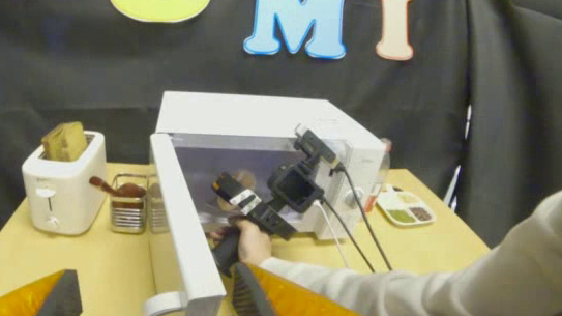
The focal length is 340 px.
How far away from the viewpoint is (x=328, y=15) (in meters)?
1.022

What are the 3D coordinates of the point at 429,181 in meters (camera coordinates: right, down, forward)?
(0.725, 0.135, 1.466)

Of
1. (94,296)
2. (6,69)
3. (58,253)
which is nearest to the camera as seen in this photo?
(94,296)

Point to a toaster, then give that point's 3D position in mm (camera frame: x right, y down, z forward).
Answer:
(61, 189), at (-391, 73, 501)

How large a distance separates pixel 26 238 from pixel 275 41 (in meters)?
0.925

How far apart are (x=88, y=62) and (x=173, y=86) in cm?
26.3

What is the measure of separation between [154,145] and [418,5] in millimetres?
1220

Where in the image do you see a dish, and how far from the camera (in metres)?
(404, 208), 0.912 metres

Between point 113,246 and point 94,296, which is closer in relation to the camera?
point 94,296

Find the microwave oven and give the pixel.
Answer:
[265,164]

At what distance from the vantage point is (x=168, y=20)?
82.1cm

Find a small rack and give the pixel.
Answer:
(125, 208)

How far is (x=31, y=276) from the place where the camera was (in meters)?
0.429

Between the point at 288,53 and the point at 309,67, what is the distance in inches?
3.78

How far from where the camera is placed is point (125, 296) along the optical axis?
0.471 metres

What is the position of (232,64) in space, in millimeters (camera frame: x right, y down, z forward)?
(-137, -320, 963)

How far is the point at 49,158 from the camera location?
21.22 inches

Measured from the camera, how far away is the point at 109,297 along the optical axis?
456mm

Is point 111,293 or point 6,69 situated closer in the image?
point 111,293

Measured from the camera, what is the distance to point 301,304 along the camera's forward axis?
0.401ft

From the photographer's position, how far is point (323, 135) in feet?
2.095
